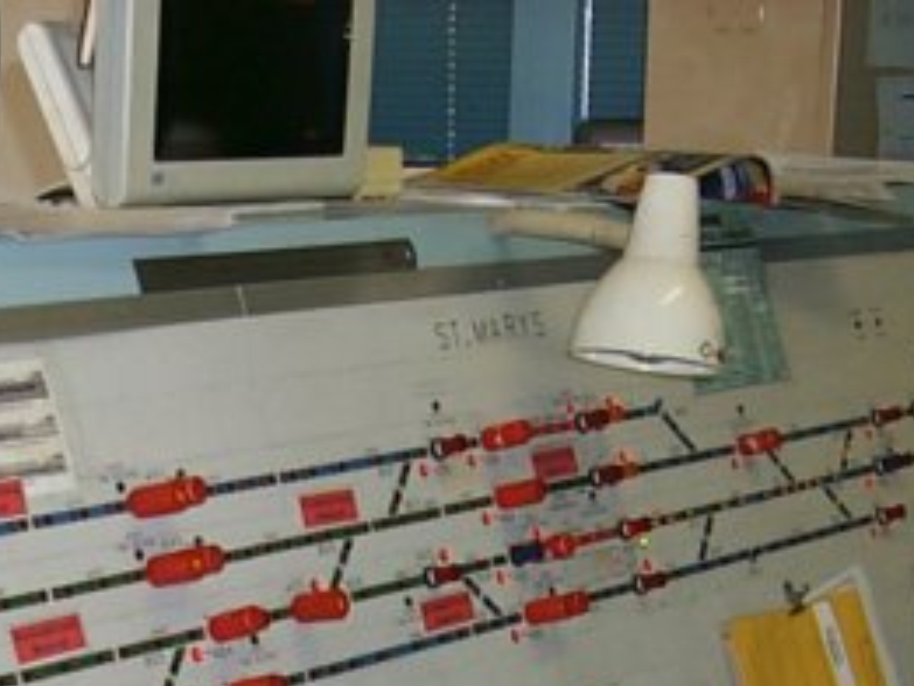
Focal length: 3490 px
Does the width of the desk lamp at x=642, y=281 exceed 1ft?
Nope
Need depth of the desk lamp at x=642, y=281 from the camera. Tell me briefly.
From the lens, the desk lamp at x=642, y=281 is about 8.5ft away.
